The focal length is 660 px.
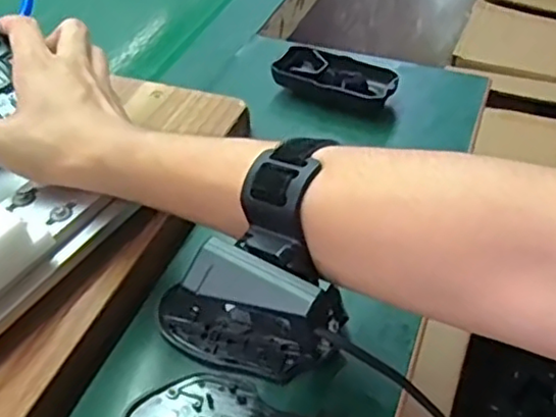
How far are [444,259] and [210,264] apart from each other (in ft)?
0.378

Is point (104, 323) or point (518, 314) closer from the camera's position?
point (518, 314)

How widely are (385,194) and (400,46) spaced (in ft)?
3.955

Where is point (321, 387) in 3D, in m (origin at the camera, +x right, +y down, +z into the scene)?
(0.026, 0.105, 0.385)

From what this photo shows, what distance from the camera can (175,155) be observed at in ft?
1.204

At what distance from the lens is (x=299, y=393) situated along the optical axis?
38.4 cm

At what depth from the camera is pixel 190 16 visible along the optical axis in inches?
29.50

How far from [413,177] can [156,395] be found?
206 millimetres

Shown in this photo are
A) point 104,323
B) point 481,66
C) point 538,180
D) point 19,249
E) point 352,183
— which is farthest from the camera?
point 481,66

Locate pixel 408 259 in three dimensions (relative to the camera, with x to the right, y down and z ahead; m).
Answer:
(0.057, 0.022, 0.285)

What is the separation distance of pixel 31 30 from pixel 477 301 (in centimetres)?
34.7

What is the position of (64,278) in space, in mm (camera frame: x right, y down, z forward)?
(-125, 42, 412)

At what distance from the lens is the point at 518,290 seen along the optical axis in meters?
0.261

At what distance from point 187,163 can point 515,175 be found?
6.90 inches

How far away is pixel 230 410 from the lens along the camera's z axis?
38.0 cm

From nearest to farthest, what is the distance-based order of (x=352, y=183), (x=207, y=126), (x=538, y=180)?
(x=538, y=180), (x=352, y=183), (x=207, y=126)

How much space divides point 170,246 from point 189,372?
0.351 feet

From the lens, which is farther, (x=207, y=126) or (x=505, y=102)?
(x=505, y=102)

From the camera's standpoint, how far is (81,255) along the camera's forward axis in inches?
16.42

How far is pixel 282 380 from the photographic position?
0.393 m

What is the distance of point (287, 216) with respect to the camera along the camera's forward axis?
0.317m

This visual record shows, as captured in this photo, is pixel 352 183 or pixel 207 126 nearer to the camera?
pixel 352 183

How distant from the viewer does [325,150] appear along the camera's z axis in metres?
0.324
